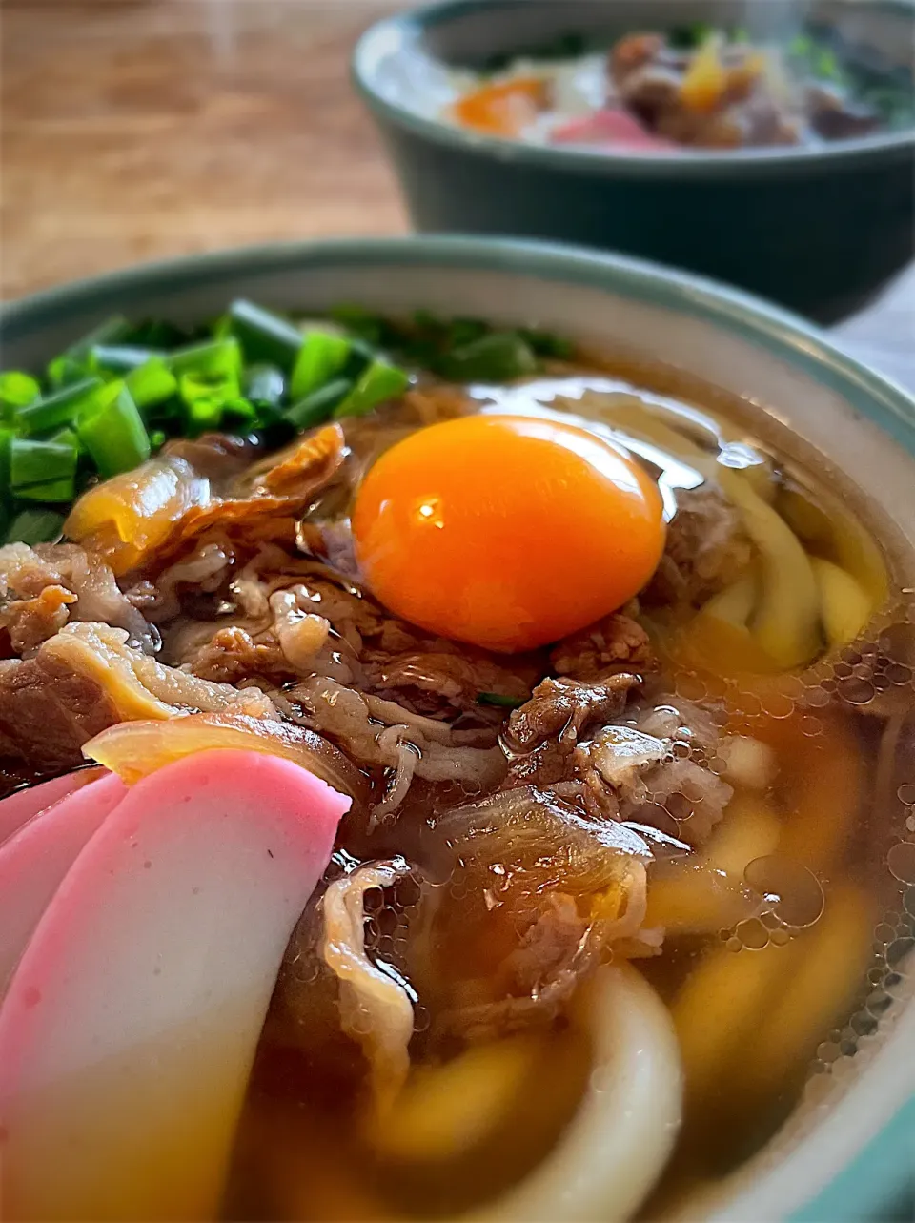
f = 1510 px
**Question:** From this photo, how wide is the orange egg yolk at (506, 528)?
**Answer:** Approx. 4 centimeters

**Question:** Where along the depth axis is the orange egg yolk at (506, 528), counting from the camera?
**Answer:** Approx. 19 centimeters

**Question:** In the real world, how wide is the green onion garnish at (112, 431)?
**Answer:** Approx. 1 centimeter

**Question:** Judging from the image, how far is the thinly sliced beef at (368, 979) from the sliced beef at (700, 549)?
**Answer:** Approx. 8 centimeters

